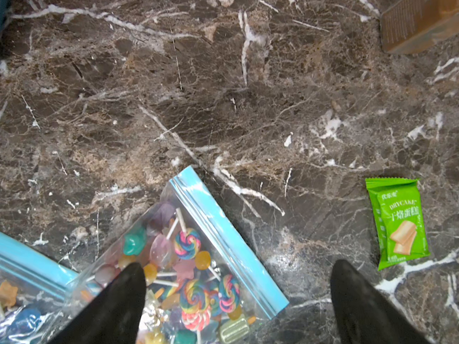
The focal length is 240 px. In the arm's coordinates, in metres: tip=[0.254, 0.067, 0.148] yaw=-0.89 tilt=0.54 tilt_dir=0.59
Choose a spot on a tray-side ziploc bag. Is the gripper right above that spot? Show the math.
Tray-side ziploc bag: at (213, 294)
Where the gripper would land: (230, 204)
Offset right in the image ≈ -0.015 m
Offset up in the image ≈ -0.074 m
Image right, in the arm's axes = (cos(yaw), sin(yaw)) = (cos(-0.89), sin(-0.89)) = (0.629, -0.777)
Image up, in the arm's axes = (-sin(yaw), cos(yaw)) = (0.777, 0.629)
Move = offset right * image right + offset up * image up = -0.015 * (0.629, -0.777) + (-0.074) * (0.777, 0.629) = (-0.067, -0.035) m
Goal = tip + move = (0.254, 0.067) + (-0.067, -0.035) = (0.187, 0.032) m
Distance to move = sqrt((-0.067)^2 + (-0.035)^2) = 0.076 m
Lined up (within 0.02 m)? 0.076 >= 0.02, so no
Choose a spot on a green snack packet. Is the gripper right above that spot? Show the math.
Green snack packet: at (394, 193)
Where the gripper would land: (230, 204)
Offset right in the image ≈ 0.155 m
Offset up in the image ≈ 0.011 m
Image right, in the arm's axes = (cos(yaw), sin(yaw)) = (cos(-0.89), sin(-0.89)) = (0.629, -0.777)
Image up, in the arm's axes = (-sin(yaw), cos(yaw)) = (0.777, 0.629)
Move = offset right * image right + offset up * image up = 0.155 * (0.629, -0.777) + 0.011 * (0.777, 0.629) = (0.106, -0.114) m
Goal = tip + move = (0.254, 0.067) + (0.106, -0.114) = (0.360, -0.047) m
Distance to move = sqrt(0.106^2 + (-0.114)^2) = 0.156 m
Lined up (within 0.02 m)? 0.156 >= 0.02, so no
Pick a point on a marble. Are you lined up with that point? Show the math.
Marble: at (190, 45)
Where the gripper would land: (230, 204)
Offset right in the image ≈ -0.041 m
Offset up in the image ≈ 0.145 m
Image right, in the arm's axes = (cos(yaw), sin(yaw)) = (cos(-0.89), sin(-0.89)) = (0.629, -0.777)
Image up, in the arm's axes = (-sin(yaw), cos(yaw)) = (0.777, 0.629)
Move = offset right * image right + offset up * image up = -0.041 * (0.629, -0.777) + 0.145 * (0.777, 0.629) = (0.087, 0.123) m
Goal = tip + move = (0.254, 0.067) + (0.087, 0.123) = (0.341, 0.190) m
Distance to move = sqrt(0.087^2 + 0.123^2) = 0.151 m
Lined up (within 0.02 m)? 0.151 >= 0.02, so no
